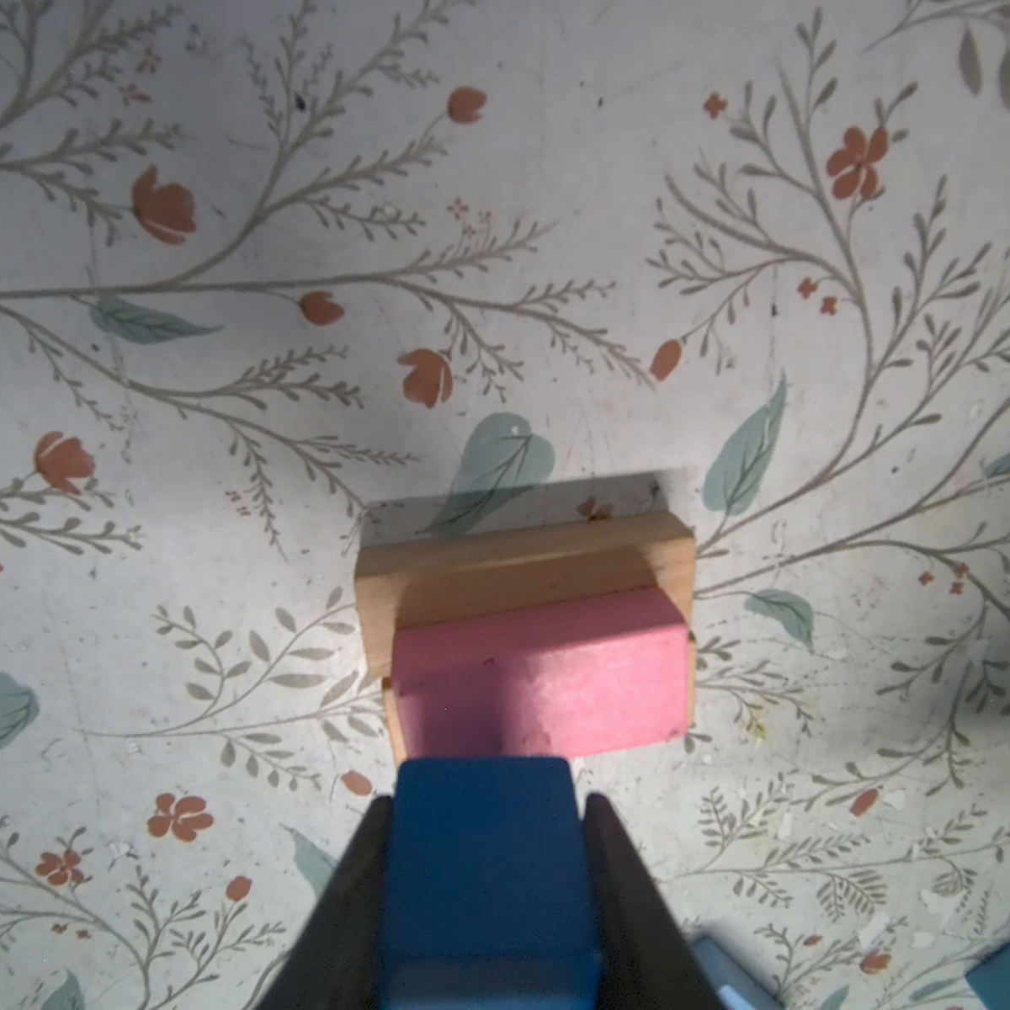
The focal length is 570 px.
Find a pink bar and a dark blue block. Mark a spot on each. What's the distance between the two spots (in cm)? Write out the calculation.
Pink bar: at (561, 678), depth ≈ 11.5 cm
Dark blue block: at (488, 938), depth ≈ 7.2 cm
Gap in the image plane ≈ 2.4 cm
Depth gap = 11.5 - 7.2 = 4.3 cm
Distance = √(gap in the image plane² + depth gap²) = √(2.4² + 4.3²) = 4.9 cm
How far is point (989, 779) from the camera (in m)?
0.183
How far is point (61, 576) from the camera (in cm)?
12.7
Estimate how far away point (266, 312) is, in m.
0.113
